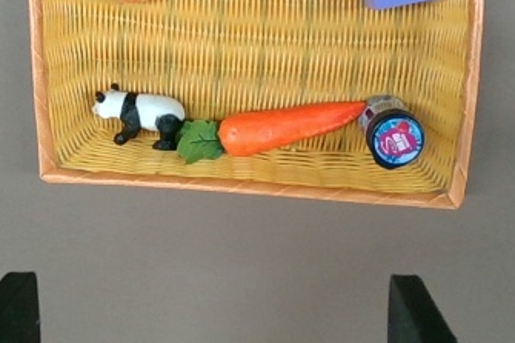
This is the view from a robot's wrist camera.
**Question:** Left/right offset of the basket near [262, 23] with respect to the end effector? Round it. Say it as you would aloud.
**Answer:** Right two centimetres

**Question:** What is the remaining forward travel for the fingers to reach the basket near [262, 23]? Round it. Say it as you would aloud.
**Answer:** Forty-three centimetres

